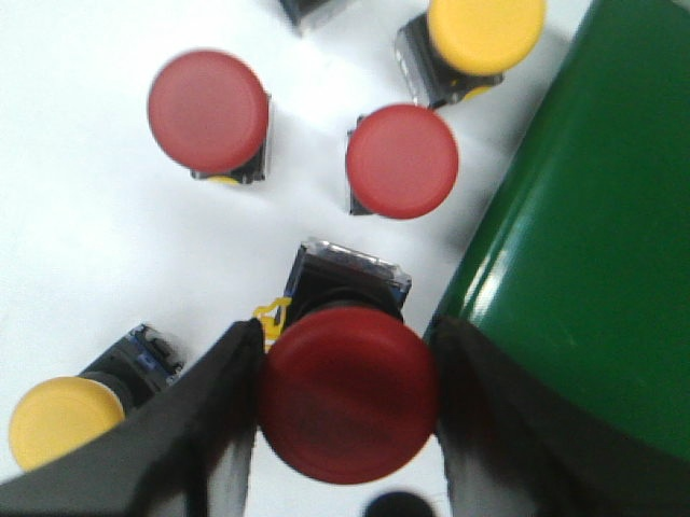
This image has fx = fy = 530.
- Please tell me the depth of the yellow button at (482, 37) as seen from the camera. (Unit: millimeters) Leave out the unit.
= 174
- Width across the red button at (348, 390), please. (Unit: millimeters) Leave out the unit.
= 38
